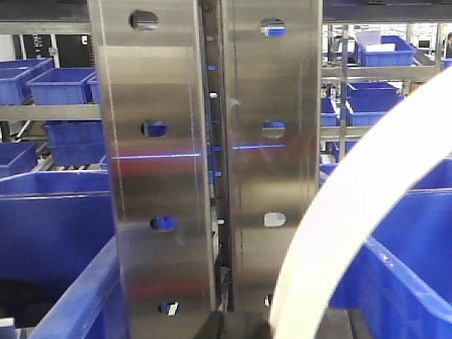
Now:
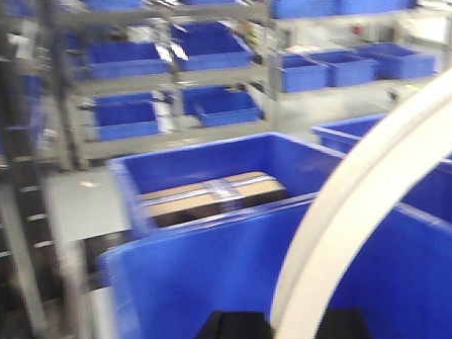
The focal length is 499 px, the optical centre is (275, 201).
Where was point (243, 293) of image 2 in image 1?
[417, 259]
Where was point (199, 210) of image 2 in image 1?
hidden
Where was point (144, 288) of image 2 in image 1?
hidden
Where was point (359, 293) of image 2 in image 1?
out of view
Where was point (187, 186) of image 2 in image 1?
hidden
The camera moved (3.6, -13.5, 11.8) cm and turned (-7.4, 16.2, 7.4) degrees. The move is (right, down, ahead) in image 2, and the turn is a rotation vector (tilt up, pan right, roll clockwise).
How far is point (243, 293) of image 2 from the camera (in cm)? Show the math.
In image 1: (417, 259)
Lens distortion: small
With the camera's turn undone = (417, 259) rotated by (7.4, -16.2, -7.4) degrees = (274, 184)
Shift in y = 184 - 293 = -109 px
Pixels from centre = 184 - 201 = -17 px
Depth = (focal length · move down - pixels from centre · move ahead) / shift = (499 · (-13.5) - (-17) · 11.8) / (-109) = (-6736.5 - (-200.6)) / (-109) = -6535.9 / (-109) = 60.0 cm
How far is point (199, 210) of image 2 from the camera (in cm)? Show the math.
In image 1: hidden, so can't triangulate
Estimated depth ≈ 89.1 cm
